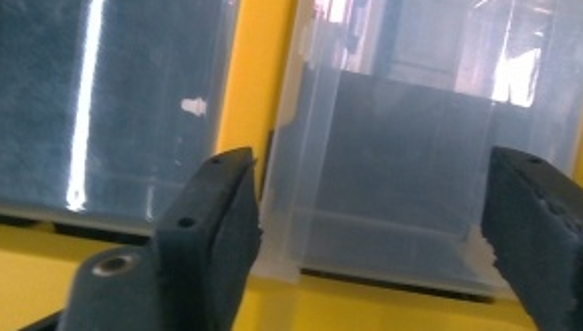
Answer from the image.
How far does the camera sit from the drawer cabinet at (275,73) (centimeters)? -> 10.4
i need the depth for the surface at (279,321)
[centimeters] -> 10.7
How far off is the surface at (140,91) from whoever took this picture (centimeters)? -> 11.3
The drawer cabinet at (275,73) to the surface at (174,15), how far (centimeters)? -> 3.1
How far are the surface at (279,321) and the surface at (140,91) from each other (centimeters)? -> 6.7
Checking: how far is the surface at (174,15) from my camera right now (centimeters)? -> 11.1
